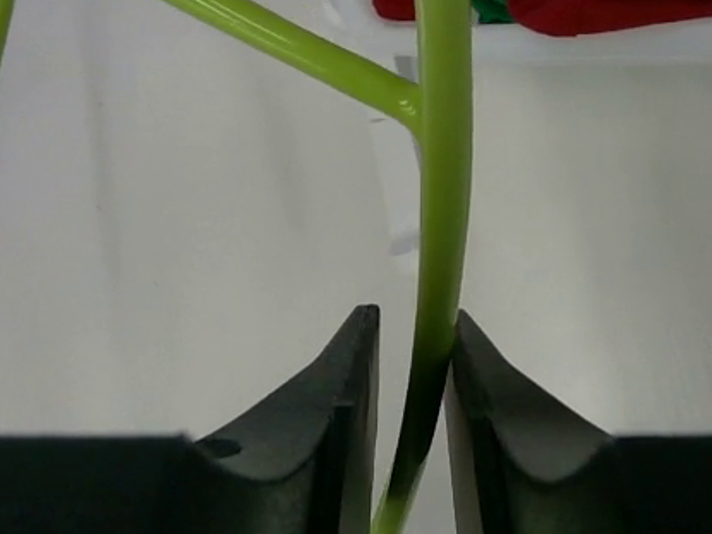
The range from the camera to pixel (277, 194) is 49.0 centimetres.
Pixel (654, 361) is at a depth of 33.5 centimetres.
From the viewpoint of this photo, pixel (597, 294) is 35.2 centimetres away.
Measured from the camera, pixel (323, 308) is 46.3 centimetres away.
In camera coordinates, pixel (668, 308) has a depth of 33.1 centimetres.
